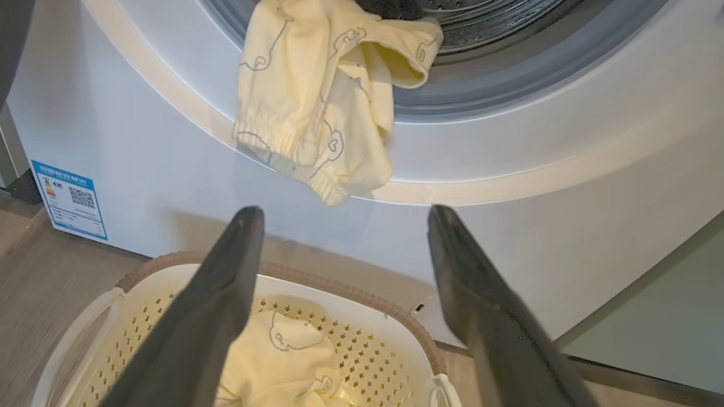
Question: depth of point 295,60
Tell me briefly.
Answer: About 28.9 centimetres.

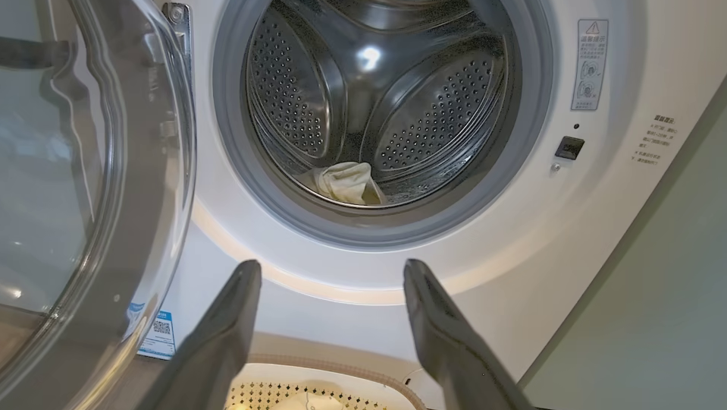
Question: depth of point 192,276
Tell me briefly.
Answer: About 47.3 centimetres.

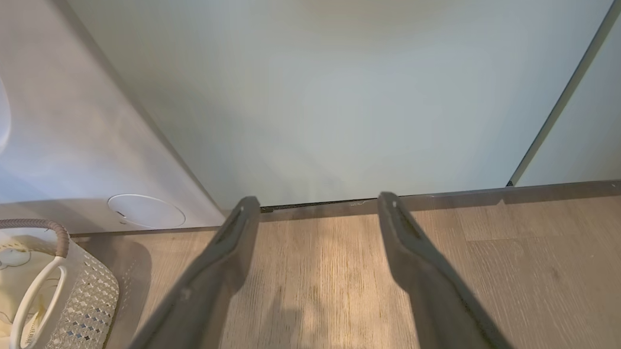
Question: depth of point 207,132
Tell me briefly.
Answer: About 31.5 centimetres.

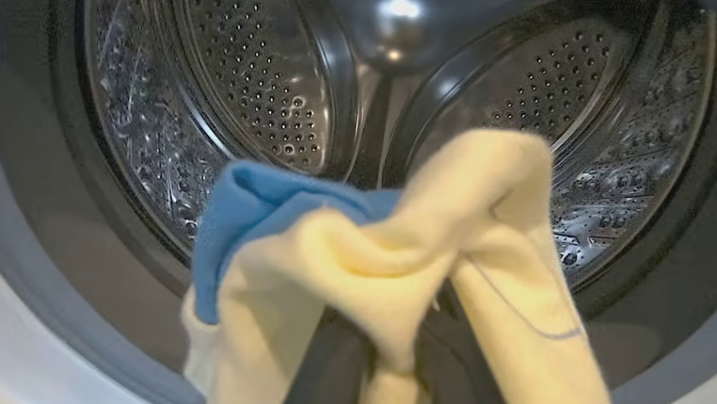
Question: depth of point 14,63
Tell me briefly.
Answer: About 18.6 centimetres.

